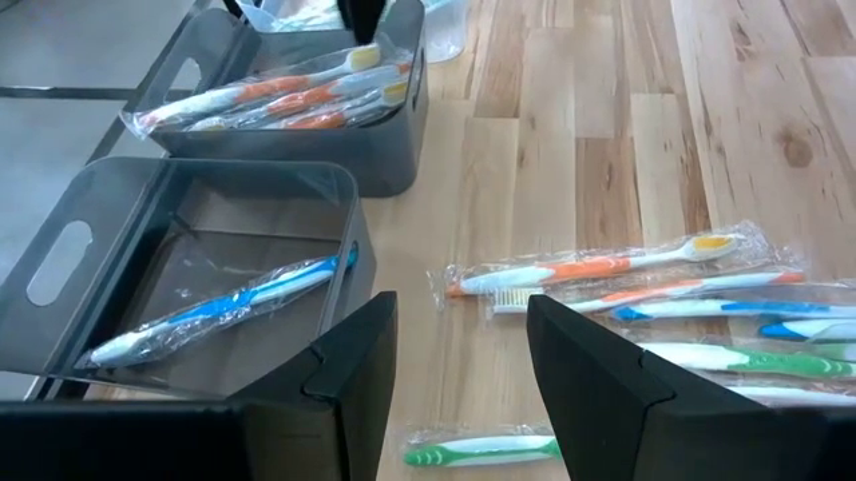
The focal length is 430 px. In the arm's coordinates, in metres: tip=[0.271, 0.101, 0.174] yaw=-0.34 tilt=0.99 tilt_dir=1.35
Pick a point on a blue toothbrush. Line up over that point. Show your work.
Blue toothbrush: at (216, 310)
Spot straight below the gripper: (500, 448)
Gap right in the image ≈ -0.178 m
Gap up in the image ≈ 0.083 m
Image right, in the arm's axes = (cos(yaw), sin(yaw)) = (cos(-0.34), sin(-0.34)) = (0.943, -0.333)
Image up, in the arm's axes = (-sin(yaw), cos(yaw)) = (0.333, 0.943)
Move = gap right · image right + gap up · image up = -0.178 · (0.943, -0.333) + 0.083 · (0.333, 0.943) = (-0.140, 0.138) m
Goal = tip + move = (0.271, 0.101) + (-0.140, 0.138) = (0.131, 0.239) m
Length of the move = √((-0.140)² + 0.138²) = 0.197 m
Lined up before moving (within 0.02 m)? 0.197 ≥ 0.02, so no
